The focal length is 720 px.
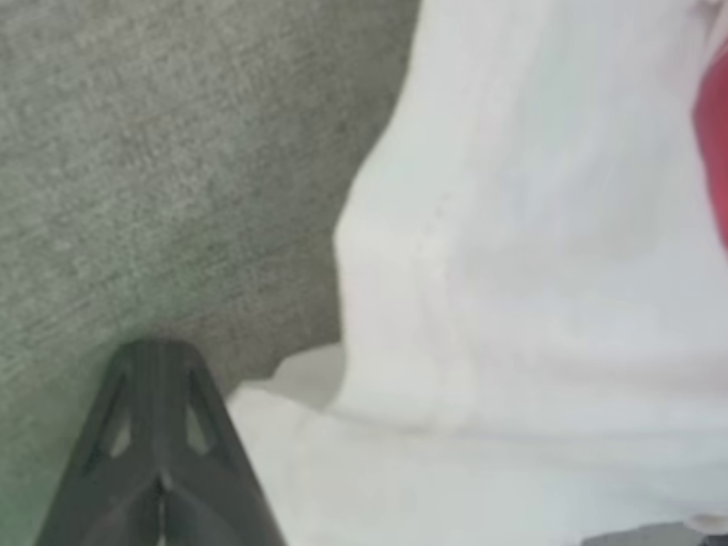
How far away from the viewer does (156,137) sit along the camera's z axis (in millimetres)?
79

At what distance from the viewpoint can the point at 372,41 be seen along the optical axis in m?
0.093

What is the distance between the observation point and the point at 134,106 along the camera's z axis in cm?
7.7

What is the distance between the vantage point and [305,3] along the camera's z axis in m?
0.086

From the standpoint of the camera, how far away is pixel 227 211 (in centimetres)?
8.7

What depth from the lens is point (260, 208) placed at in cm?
9.0

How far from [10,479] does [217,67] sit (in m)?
0.056

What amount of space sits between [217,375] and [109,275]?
0.021 m

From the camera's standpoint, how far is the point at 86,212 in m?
0.076

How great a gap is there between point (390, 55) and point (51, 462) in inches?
2.66

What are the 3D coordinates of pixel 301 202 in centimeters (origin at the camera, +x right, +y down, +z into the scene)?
(-0.8, -0.9, 9.3)

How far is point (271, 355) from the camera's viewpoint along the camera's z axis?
9.7 cm

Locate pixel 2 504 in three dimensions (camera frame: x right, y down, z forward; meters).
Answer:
(-0.043, 0.029, 0.080)

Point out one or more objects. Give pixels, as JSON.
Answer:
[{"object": "sleeve", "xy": [549, 249]}]

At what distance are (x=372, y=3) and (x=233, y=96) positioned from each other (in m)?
0.023
